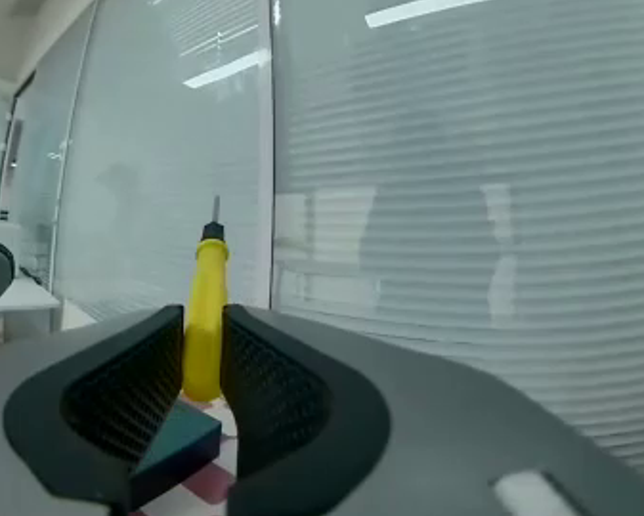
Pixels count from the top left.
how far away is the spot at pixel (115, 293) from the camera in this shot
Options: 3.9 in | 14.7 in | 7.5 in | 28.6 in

28.6 in

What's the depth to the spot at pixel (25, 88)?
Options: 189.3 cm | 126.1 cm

126.1 cm

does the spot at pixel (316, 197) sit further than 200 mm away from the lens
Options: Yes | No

Yes

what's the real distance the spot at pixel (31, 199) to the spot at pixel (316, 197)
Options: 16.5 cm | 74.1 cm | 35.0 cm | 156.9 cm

156.9 cm

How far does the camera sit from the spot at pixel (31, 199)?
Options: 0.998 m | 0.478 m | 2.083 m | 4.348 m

0.998 m

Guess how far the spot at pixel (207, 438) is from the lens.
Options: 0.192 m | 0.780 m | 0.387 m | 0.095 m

0.387 m

